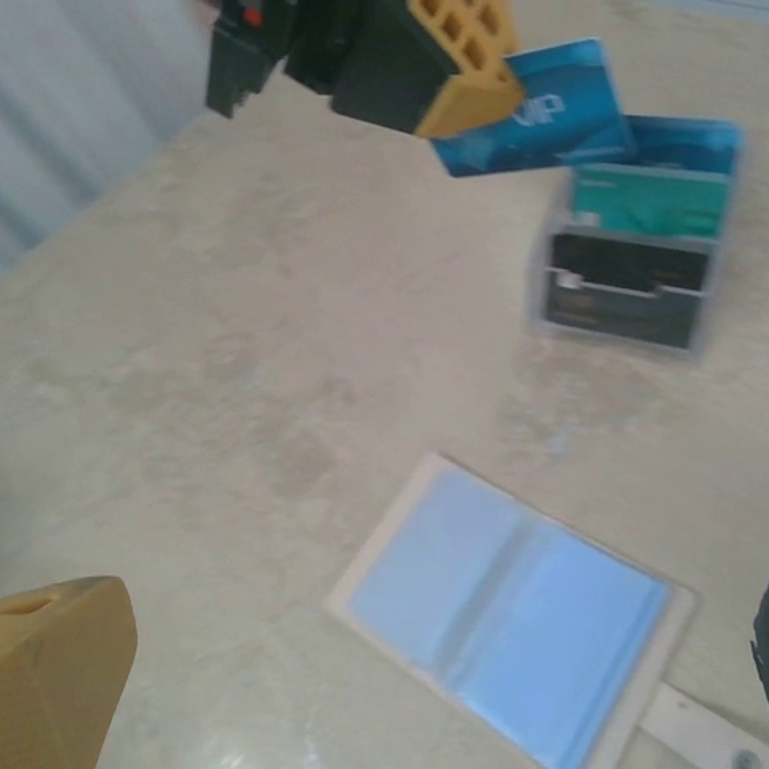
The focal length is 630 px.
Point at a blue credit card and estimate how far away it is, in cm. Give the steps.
Location: (567, 124)
Edges: (524, 53), (535, 167)
Size in pixels = sqrt((535 - 524)^2 + (167 - 53)^2) = 115 px
Actual size ≈ 4.5 cm
Distance = focal length * actual size / size in pixels = 630 * 4.5 / 115 = 24.7 cm
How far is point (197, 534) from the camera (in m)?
0.39
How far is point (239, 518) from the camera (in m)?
0.39
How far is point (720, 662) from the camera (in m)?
0.28
